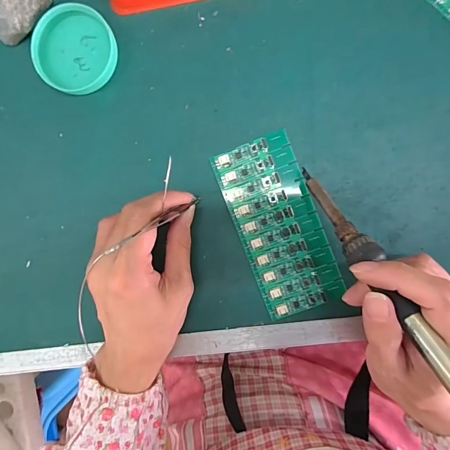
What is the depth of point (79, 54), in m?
0.275
